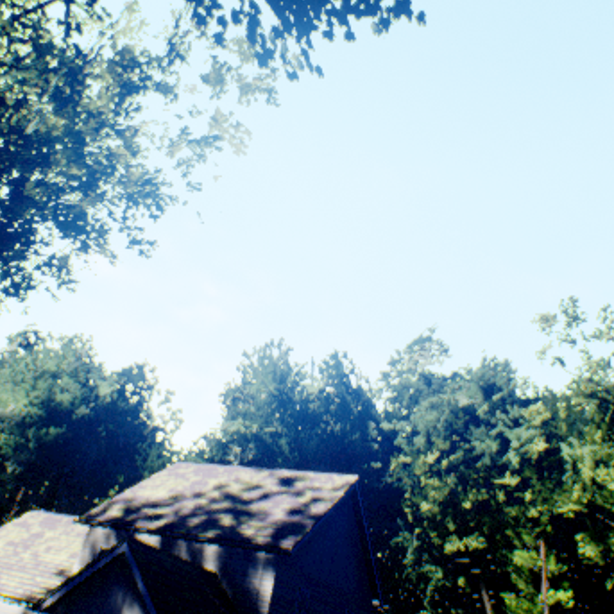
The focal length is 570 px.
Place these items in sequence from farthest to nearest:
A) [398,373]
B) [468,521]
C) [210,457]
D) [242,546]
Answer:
1. [398,373]
2. [210,457]
3. [468,521]
4. [242,546]

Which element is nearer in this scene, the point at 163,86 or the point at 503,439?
the point at 163,86

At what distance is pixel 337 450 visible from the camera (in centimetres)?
6598

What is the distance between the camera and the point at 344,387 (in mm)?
74355

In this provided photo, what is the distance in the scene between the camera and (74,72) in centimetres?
1273

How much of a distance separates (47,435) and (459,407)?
50.4 meters

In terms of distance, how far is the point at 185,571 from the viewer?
21985mm

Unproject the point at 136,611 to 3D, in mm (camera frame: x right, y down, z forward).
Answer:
(-5302, 9275, 19364)

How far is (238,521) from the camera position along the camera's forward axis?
26.1m

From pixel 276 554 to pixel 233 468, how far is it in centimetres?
935

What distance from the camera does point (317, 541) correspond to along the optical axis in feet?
87.1

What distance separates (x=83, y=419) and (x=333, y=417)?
109ft

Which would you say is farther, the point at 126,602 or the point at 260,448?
the point at 260,448

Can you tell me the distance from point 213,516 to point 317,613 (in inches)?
230

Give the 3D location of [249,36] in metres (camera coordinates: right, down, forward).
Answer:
(-0.73, -3.45, 6.87)

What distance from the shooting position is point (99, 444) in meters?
79.3

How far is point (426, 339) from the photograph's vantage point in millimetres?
70014

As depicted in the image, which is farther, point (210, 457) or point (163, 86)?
point (210, 457)

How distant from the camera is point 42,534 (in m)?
34.0

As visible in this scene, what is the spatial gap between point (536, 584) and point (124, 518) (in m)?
37.6

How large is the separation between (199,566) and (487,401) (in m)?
45.5

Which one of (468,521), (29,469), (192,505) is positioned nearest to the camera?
(192,505)

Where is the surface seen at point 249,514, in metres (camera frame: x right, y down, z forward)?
(-2.52, 8.86, 26.65)
